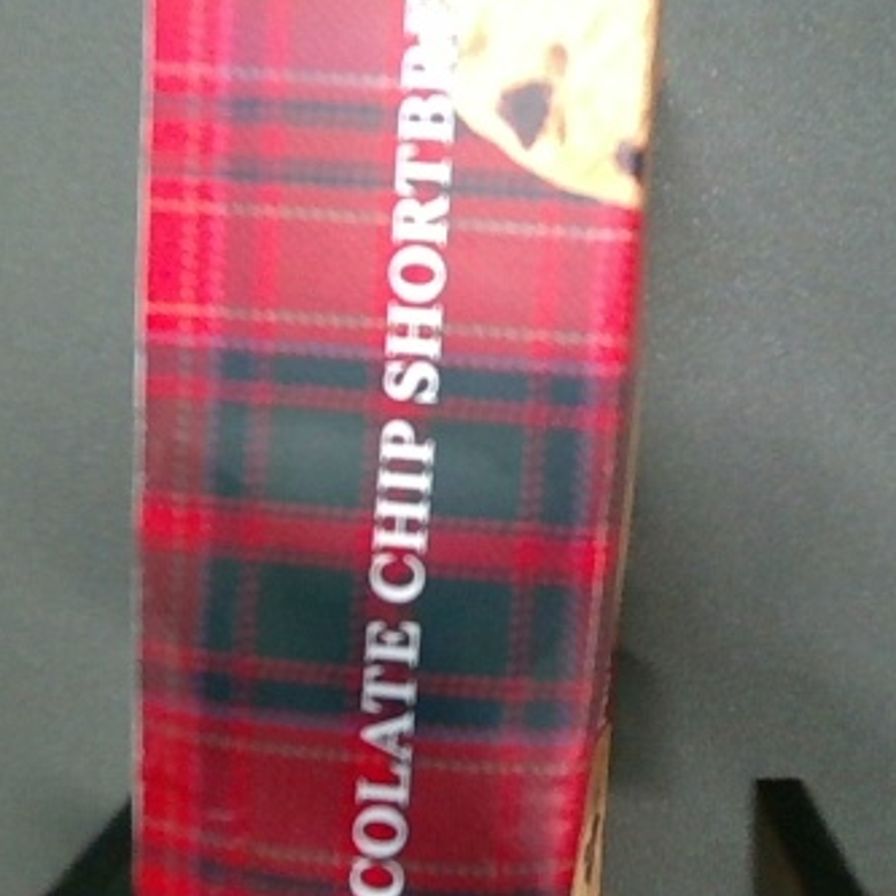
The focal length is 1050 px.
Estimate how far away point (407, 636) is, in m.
0.09
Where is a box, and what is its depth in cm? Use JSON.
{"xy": [386, 418], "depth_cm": 8.5}
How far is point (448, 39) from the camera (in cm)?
8.1
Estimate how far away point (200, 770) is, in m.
0.09
